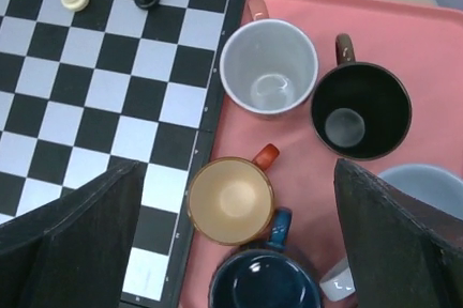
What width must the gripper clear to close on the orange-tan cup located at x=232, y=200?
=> About 62 millimetres.
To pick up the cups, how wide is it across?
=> About 68 millimetres.
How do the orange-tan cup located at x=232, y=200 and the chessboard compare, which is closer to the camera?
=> The orange-tan cup.
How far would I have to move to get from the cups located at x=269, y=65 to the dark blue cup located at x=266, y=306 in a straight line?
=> About 197 millimetres.
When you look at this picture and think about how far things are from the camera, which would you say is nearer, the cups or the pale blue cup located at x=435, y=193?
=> The pale blue cup.
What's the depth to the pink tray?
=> About 371 millimetres.
